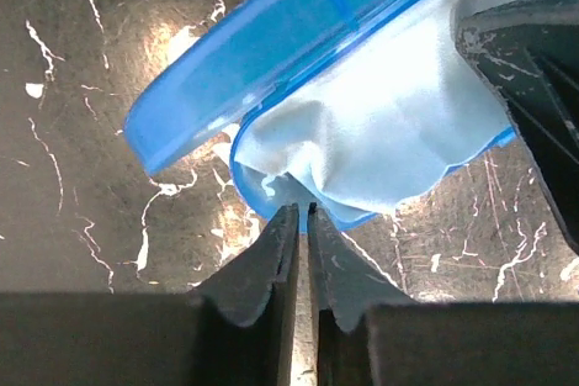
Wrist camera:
- Determine whether the gripper is lined up with the cloth @ (365, 138) to a tolerance of 0.9 centimeters.
- no
- how far till the fingertips are even with the cloth @ (365, 138)
Use a full sentence.
- Along where the gripper points, the separation between its tips and the cloth @ (365, 138) is 3.1 centimeters.
